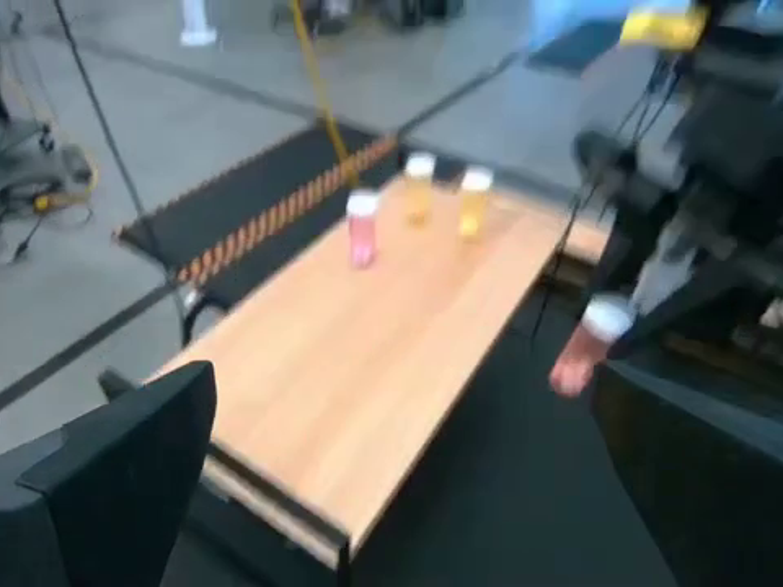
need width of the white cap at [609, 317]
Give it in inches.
Maybe 1.0 inches.
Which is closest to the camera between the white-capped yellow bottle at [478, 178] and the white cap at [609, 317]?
It looks like the white cap is nearer.
